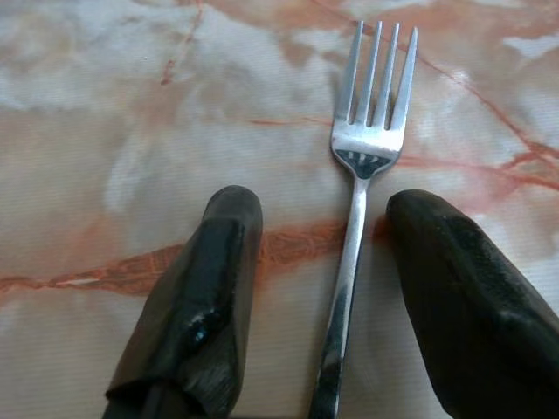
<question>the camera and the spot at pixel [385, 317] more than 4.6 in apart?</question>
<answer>No</answer>
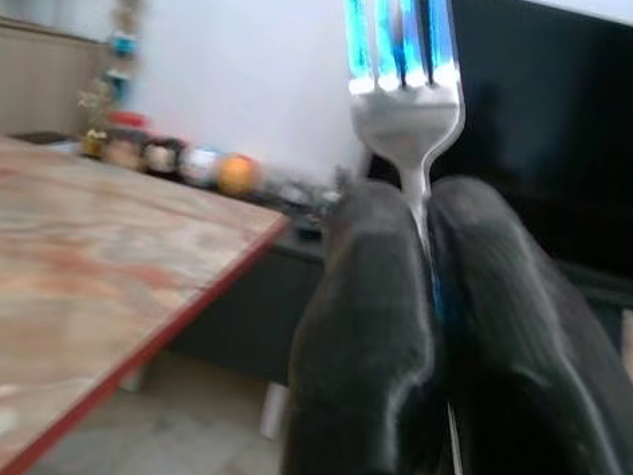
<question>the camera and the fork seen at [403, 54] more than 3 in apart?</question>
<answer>Yes</answer>
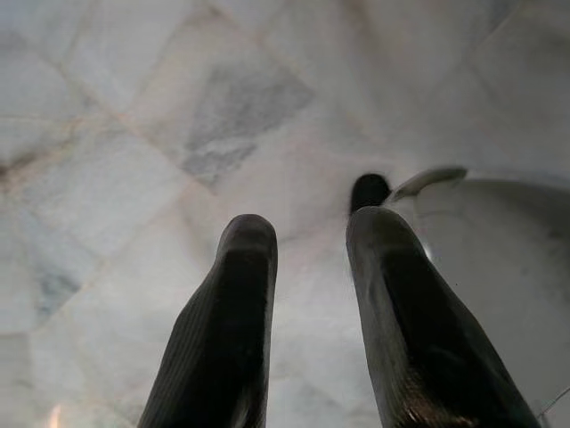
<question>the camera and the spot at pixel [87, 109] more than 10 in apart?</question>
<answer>Yes</answer>
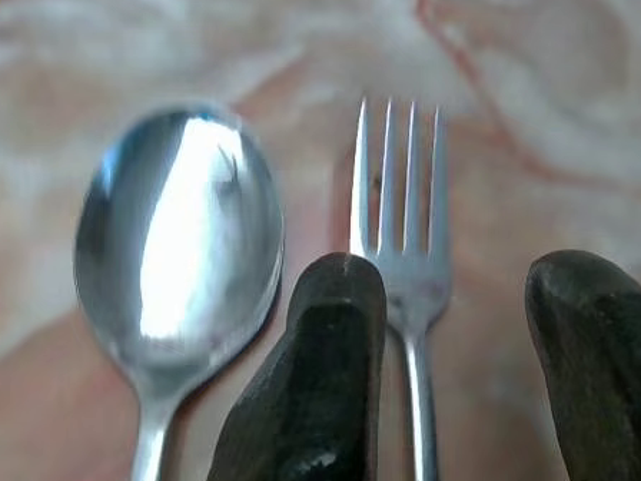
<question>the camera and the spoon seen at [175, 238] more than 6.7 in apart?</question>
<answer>No</answer>
